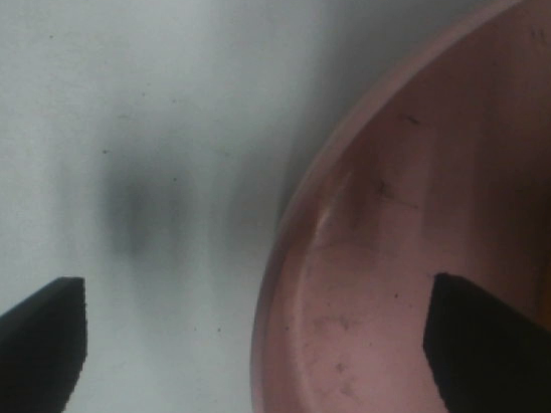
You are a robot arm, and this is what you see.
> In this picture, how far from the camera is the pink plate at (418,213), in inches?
6 in
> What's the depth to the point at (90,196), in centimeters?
15 cm
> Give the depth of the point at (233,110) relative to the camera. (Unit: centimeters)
15 cm
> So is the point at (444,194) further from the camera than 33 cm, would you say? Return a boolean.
False
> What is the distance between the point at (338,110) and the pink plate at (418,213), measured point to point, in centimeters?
4 cm
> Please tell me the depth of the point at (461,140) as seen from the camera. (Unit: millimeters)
148 mm
